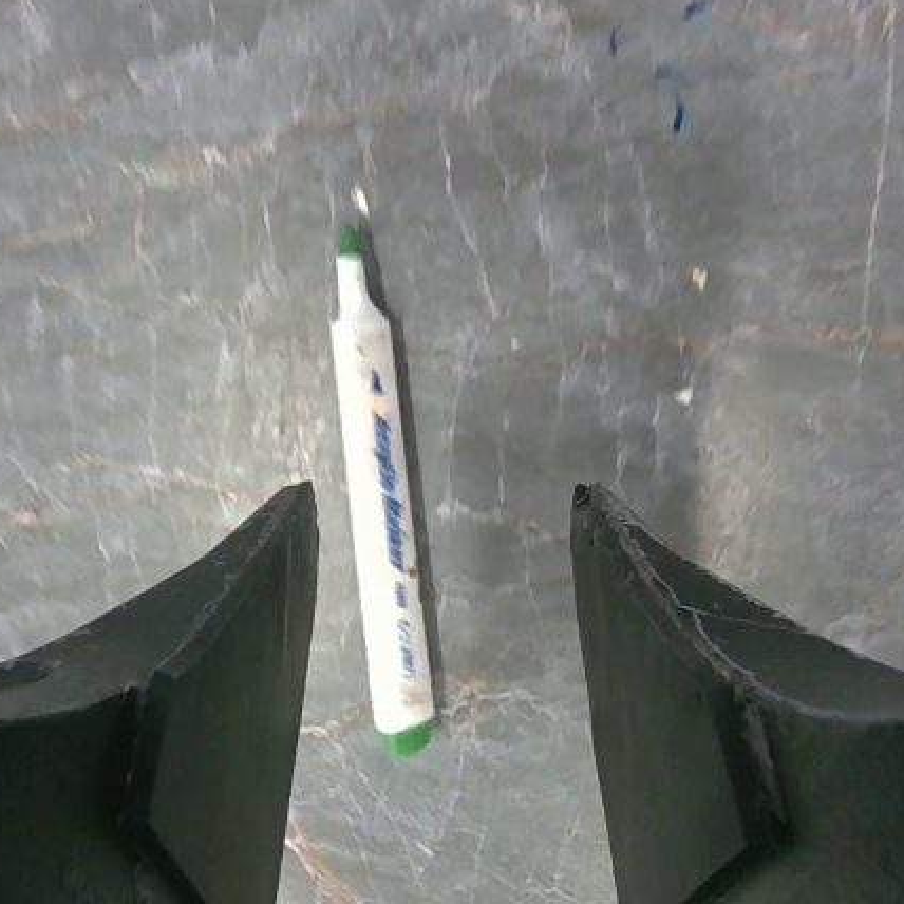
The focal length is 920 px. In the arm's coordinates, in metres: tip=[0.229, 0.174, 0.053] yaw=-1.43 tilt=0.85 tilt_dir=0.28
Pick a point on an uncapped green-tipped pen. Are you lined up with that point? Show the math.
Uncapped green-tipped pen: at (381, 503)
Spot straight below the gripper: (482, 468)
Offset right in the picture ≈ -0.020 m
Offset up in the picture ≈ -0.007 m
Picture right, in the arm's axes = (cos(yaw), sin(yaw)) = (cos(-1.43), sin(-1.43)) = (0.140, -0.990)
Picture up, in the arm's axes = (-sin(yaw), cos(yaw)) = (0.990, 0.140)
Move = offset right × picture right + offset up × picture up = -0.020 × (0.140, -0.990) + (-0.007) × (0.990, 0.140) = (-0.010, 0.019) m
Goal = tip + move = (0.229, 0.174) + (-0.010, 0.019) = (0.219, 0.193) m
Length of the move = √((-0.010)² + 0.019²) = 0.021 m
Lined up (within 0.02 m)? 0.021 ≥ 0.02, so no
